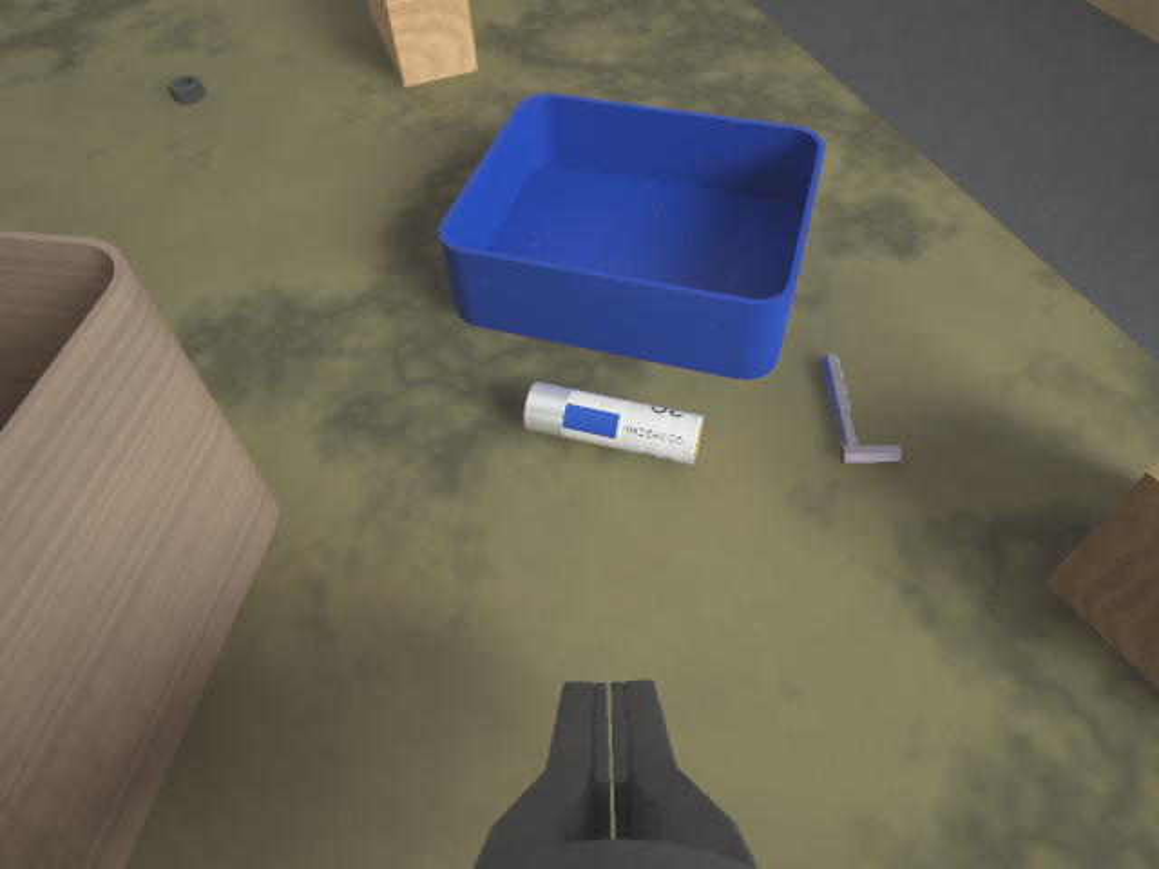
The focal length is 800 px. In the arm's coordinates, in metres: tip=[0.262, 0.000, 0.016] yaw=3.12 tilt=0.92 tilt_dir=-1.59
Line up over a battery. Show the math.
Battery: at (613, 422)
Where the gripper would land if it went straight down: (610, 767)
Error right in the image ≈ 0.003 m
Error up in the image ≈ 0.089 m
Image right, in the arm's axes = (cos(yaw), sin(yaw)) = (cos(3.12), sin(3.12)) = (-1.000, 0.022)
Image up, in the arm's axes = (-sin(yaw), cos(yaw)) = (-0.022, -1.000)
Move = error right × image right + error up × image up = 0.003 × (-1.000, 0.022) + 0.089 × (-0.022, -1.000) = (-0.005, -0.089) m
Target = tip + move = (0.262, 0.000) + (-0.005, -0.089) = (0.257, -0.089) m
Distance to move = √((-0.005)² + (-0.089)²) = 0.089 m
Lined up before the move (within 0.02 m)? 0.089 ≥ 0.02, so no
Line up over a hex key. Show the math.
Hex key: at (846, 422)
Where the gripper would land if it went straight down: (610, 767)
Error right in the image ≈ 0.071 m
Error up in the image ≈ 0.093 m
Image right, in the arm's axes = (cos(yaw), sin(yaw)) = (cos(3.12), sin(3.12)) = (-1.000, 0.022)
Image up, in the arm's axes = (-sin(yaw), cos(yaw)) = (-0.022, -1.000)
Move = error right × image right + error up × image up = 0.071 × (-1.000, 0.022) + 0.093 × (-0.022, -1.000) = (-0.073, -0.091) m
Target = tip + move = (0.262, 0.000) + (-0.073, -0.091) = (0.189, -0.091) m
Distance to move = √((-0.073)² + (-0.091)²) = 0.117 m
Lined up before the move (within 0.02 m)? 0.117 ≥ 0.02, so no
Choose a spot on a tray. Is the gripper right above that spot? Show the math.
Tray: at (638, 225)
Where the gripper would land if it went straight down: (610, 767)
Error right in the image ≈ 0.016 m
Error up in the image ≈ 0.187 m
Image right, in the arm's axes = (cos(yaw), sin(yaw)) = (cos(3.12), sin(3.12)) = (-1.000, 0.022)
Image up, in the arm's axes = (-sin(yaw), cos(yaw)) = (-0.022, -1.000)
Move = error right × image right + error up × image up = 0.016 × (-1.000, 0.022) + 0.187 × (-0.022, -1.000) = (-0.020, -0.187) m
Target = tip + move = (0.262, 0.000) + (-0.020, -0.187) = (0.242, -0.187) m
Distance to move = √((-0.020)² + (-0.187)²) = 0.188 m
Lined up (within 0.02 m)? 0.188 ≥ 0.02, so no
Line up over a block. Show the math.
Block: at (426, 38)
Where the gripper would land if it went straight down: (610, 767)
Error right in the image ≈ -0.071 m
Error up in the image ≈ 0.299 m
Image right, in the arm's axes = (cos(yaw), sin(yaw)) = (cos(3.12), sin(3.12)) = (-1.000, 0.022)
Image up, in the arm's axes = (-sin(yaw), cos(yaw)) = (-0.022, -1.000)
Move = error right × image right + error up × image up = -0.071 × (-1.000, 0.022) + 0.299 × (-0.022, -1.000) = (0.064, -0.301) m
Target = tip + move = (0.262, 0.000) + (0.064, -0.301) = (0.326, -0.301) m
Distance to move = √(0.064² + (-0.301)²) = 0.308 m
Lined up before the move (within 0.02 m)? 0.308 ≥ 0.02, so no
